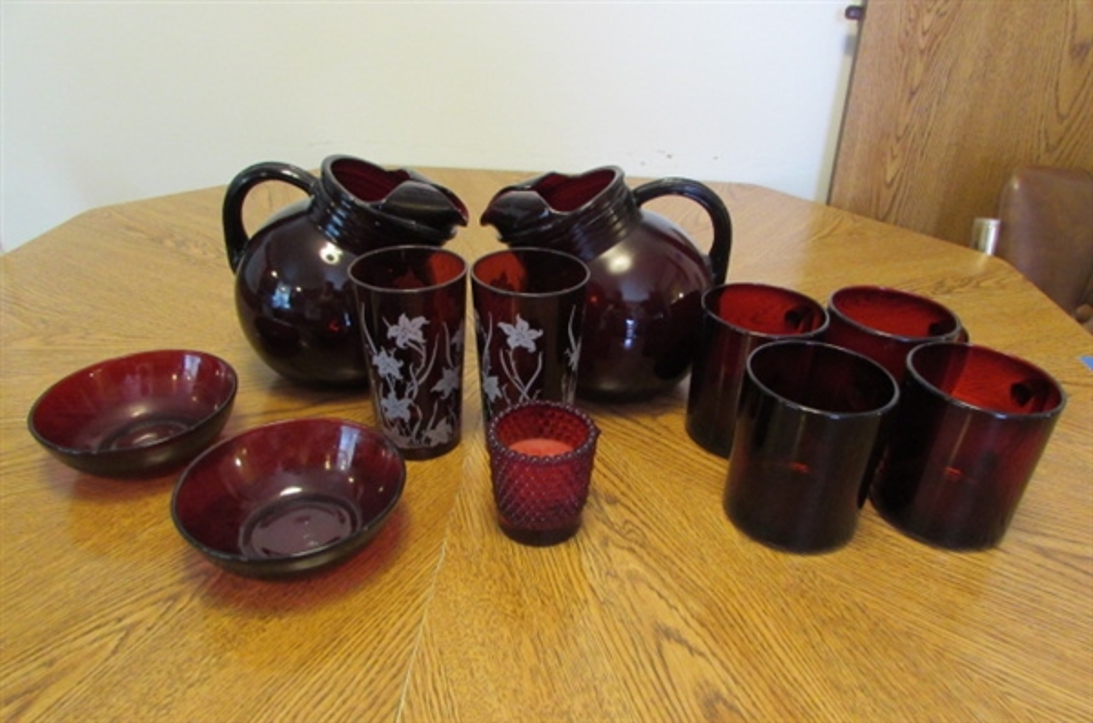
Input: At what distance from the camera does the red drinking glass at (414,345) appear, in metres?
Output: Approximately 0.530 m
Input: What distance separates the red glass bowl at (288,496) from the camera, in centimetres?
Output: Approximately 52.5 cm
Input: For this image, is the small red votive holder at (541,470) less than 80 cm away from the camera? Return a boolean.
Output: True
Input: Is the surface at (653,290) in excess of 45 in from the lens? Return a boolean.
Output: False
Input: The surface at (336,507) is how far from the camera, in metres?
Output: Approximately 0.520 m
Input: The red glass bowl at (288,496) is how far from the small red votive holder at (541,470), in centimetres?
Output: Approximately 15.4 cm
